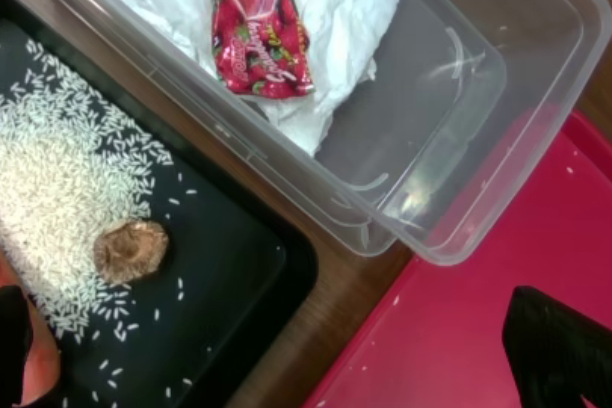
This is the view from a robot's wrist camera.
1. How far is the red tray at (588, 241) from the end effector fingertips? In mm, please. Answer in a sentence.
Distance is 399 millimeters.
